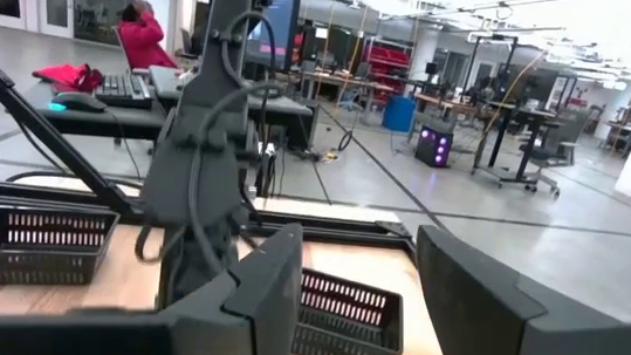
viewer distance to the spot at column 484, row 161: 5421 mm
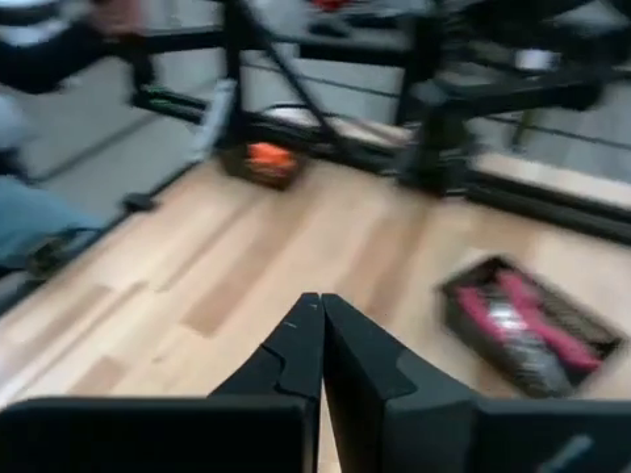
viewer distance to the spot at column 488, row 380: 462 mm
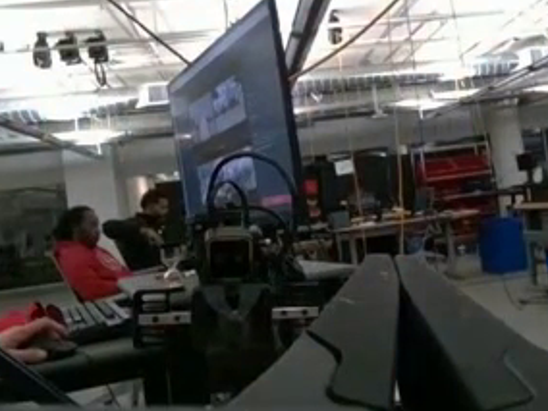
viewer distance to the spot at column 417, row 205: 5880 mm
